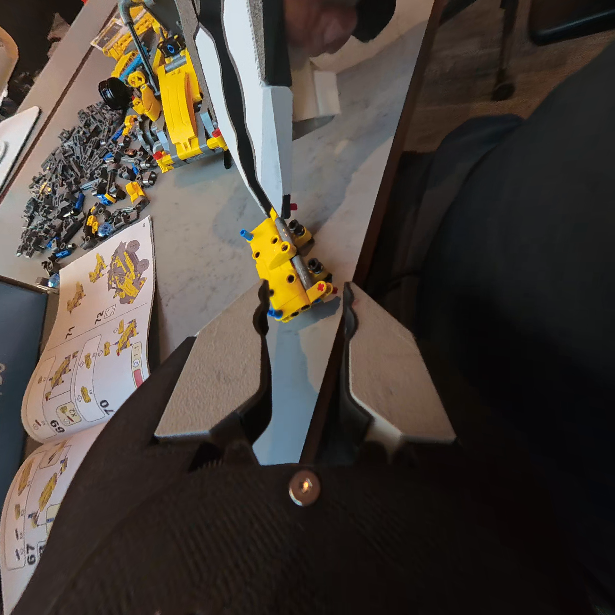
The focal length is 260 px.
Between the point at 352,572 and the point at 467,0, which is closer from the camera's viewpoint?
the point at 352,572

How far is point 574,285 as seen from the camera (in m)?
0.09

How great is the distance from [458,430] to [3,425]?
13.15 inches

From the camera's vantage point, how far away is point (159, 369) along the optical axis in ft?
0.26

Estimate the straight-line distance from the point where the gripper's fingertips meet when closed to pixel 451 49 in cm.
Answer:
145.5

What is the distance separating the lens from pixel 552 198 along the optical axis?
106mm

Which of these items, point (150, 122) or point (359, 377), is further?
point (150, 122)

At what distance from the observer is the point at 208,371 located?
0.08 metres

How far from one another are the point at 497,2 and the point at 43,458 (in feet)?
5.93

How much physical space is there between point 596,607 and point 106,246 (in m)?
0.43

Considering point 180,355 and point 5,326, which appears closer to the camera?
point 180,355

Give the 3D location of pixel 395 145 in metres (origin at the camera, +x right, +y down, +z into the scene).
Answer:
(0.065, -0.120, 0.191)

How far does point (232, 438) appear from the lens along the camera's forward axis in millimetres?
66

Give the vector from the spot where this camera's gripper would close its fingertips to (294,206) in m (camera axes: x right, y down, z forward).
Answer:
(-0.008, -0.052, 0.019)

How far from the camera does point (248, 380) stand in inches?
3.01

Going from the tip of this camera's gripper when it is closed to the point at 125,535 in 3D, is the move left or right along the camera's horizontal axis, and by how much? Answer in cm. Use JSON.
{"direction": "left", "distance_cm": 3.1}

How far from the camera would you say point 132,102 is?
0.34m

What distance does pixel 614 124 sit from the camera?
0.09 metres

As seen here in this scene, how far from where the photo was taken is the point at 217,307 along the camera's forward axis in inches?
7.78

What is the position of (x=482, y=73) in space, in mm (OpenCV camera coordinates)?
(642, -856, 946)

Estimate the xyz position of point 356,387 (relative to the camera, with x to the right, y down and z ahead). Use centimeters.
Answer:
(1.4, 2.3, 7.4)

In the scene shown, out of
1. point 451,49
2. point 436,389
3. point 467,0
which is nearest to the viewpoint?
point 436,389

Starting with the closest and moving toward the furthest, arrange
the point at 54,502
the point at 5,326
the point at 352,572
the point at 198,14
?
the point at 352,572 < the point at 198,14 < the point at 54,502 < the point at 5,326

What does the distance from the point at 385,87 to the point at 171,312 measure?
0.811ft

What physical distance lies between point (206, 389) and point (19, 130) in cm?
70.9

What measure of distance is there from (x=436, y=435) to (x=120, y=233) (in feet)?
1.04

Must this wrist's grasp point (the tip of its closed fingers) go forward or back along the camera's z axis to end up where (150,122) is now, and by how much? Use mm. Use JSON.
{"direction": "forward", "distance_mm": 94}
